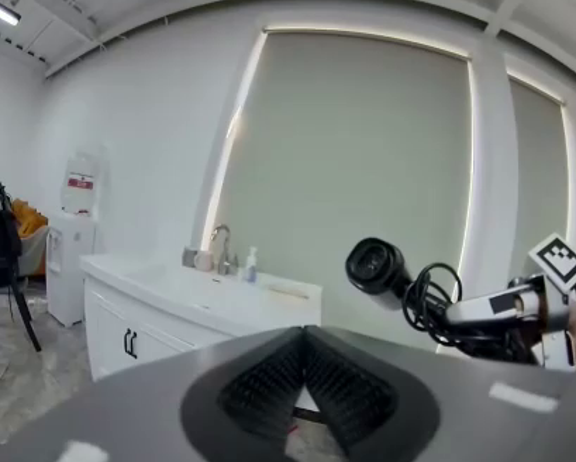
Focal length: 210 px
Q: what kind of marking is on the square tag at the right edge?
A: it has a black and white blocky pattern, like a fiducial marker.
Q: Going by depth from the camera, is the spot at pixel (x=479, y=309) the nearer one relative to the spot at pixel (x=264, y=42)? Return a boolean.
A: true
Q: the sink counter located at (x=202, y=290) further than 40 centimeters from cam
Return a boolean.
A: true
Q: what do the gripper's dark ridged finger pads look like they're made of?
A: black rubber or plastic
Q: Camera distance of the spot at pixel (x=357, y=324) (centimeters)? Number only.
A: 105.0
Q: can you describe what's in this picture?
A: a wide-angle view from a gripper in a white room, with a white sink cabinet, a water dispenser, pulled-down window shades and a robotic-looking arm with black cables on the right.
